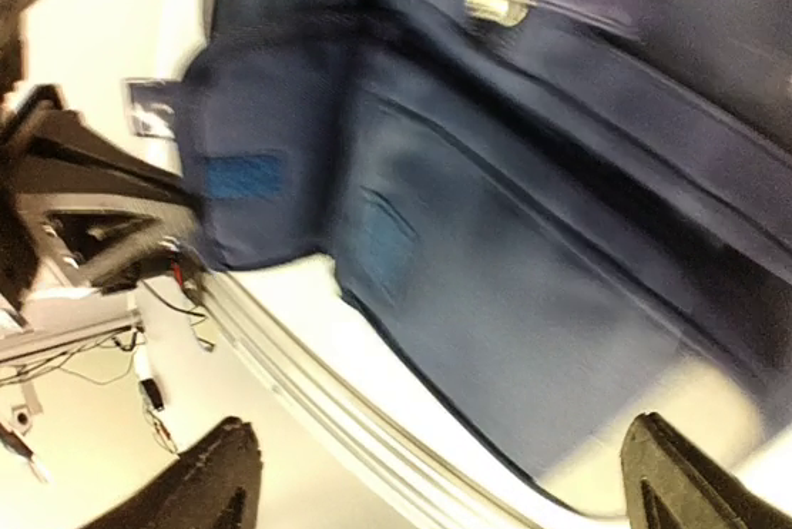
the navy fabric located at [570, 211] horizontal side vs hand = right
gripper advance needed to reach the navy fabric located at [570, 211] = 4.9 cm
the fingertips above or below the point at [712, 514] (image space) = above
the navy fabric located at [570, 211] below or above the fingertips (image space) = above
